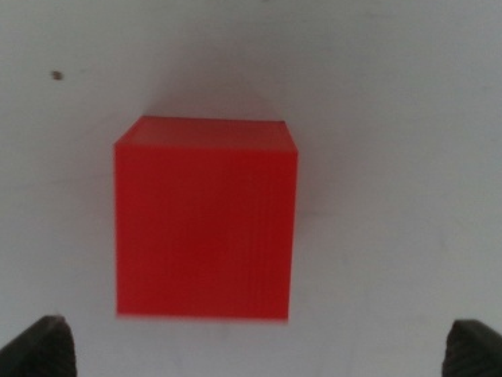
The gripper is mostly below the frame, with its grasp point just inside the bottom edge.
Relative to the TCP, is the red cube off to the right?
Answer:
no
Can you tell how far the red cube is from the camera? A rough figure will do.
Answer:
approximately 16 cm
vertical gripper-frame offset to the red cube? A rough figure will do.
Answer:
2 cm up
